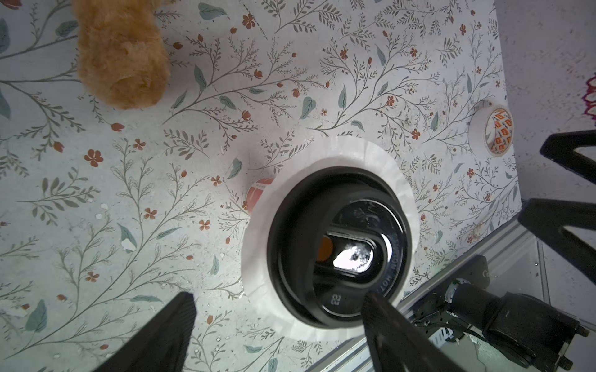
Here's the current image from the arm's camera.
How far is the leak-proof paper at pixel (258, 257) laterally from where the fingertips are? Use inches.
0.6 in left
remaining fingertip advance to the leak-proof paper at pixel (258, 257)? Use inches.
0.9 in
